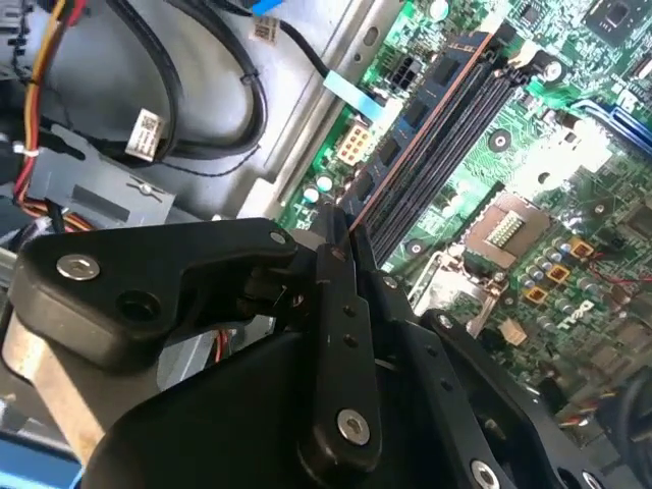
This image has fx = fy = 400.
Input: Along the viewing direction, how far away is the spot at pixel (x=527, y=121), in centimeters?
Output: It's about 20.8 cm away.
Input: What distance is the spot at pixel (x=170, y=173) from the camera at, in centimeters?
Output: It's roughly 23.6 cm from the lens.
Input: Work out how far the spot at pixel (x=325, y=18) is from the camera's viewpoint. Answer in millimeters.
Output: It's roughly 201 mm from the lens.
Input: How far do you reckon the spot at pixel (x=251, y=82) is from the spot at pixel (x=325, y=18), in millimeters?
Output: I'd say 49 mm.
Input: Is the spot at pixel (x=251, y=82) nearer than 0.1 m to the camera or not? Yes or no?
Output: no
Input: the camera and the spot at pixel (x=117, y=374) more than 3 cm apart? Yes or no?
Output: yes
